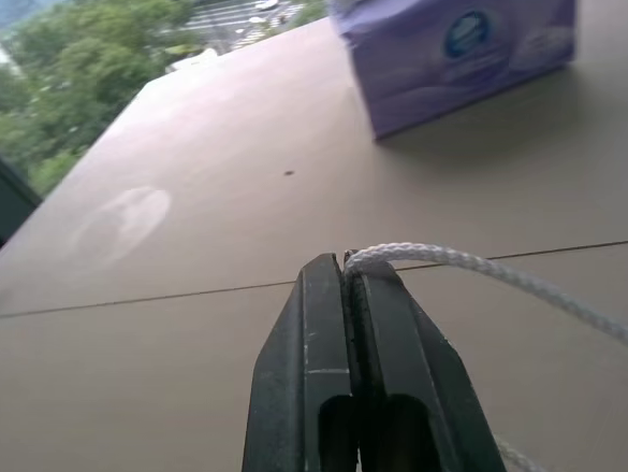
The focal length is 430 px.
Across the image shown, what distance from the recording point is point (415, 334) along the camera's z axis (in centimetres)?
6.8

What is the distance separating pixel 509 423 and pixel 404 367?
0.065 m

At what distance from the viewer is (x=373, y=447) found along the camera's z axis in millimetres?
63

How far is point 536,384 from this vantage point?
0.111 m

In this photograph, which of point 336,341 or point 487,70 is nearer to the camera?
point 336,341

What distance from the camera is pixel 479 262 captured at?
0.089 meters

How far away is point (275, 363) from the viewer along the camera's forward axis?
6.6cm

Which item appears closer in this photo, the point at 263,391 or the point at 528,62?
the point at 263,391

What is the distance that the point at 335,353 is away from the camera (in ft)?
0.209

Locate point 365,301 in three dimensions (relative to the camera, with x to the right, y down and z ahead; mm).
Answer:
(9, 11, 74)

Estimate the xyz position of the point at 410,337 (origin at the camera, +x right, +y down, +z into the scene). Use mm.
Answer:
(15, 16, 67)

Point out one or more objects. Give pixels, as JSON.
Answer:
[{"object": "white cord", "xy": [465, 259]}]

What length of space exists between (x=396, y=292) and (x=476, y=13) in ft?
0.660

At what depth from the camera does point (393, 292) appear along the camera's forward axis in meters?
0.076

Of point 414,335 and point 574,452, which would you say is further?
point 574,452

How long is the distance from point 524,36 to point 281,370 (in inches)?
9.56

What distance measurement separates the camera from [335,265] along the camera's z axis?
8.9cm
